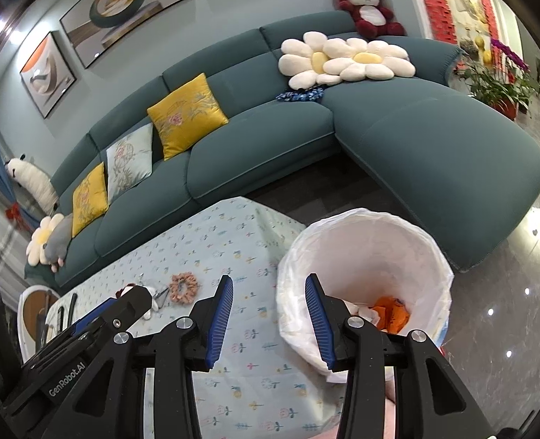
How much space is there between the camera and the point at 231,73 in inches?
44.69

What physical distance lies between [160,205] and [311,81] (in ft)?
3.431

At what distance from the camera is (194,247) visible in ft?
1.588

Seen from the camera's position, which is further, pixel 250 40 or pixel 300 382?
pixel 250 40

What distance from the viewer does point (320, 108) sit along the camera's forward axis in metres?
0.864

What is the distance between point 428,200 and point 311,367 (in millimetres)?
443

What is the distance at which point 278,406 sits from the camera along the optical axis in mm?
211

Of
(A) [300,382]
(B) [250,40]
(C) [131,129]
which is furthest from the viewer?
(C) [131,129]

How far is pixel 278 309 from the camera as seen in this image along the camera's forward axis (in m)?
0.285

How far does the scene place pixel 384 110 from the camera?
2.082 feet

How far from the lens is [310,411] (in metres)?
0.192

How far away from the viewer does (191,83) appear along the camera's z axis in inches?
41.19

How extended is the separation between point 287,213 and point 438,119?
0.796 meters

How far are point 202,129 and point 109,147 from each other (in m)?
0.814

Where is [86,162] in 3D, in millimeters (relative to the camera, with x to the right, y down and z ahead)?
(-1436, -464, 1222)

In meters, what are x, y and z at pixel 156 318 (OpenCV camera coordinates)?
(-0.241, 0.207, 0.382)

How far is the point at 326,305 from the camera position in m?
0.090

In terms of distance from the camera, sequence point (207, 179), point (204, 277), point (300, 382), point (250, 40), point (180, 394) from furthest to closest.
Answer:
point (250, 40) > point (207, 179) > point (204, 277) > point (300, 382) > point (180, 394)

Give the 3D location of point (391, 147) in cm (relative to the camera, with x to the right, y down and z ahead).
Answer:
(35.0, -21.0, 53.6)

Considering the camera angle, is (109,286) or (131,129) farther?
(131,129)

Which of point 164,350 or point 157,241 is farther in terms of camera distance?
point 157,241

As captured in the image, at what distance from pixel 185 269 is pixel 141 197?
0.726m

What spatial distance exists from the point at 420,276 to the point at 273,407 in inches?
11.88
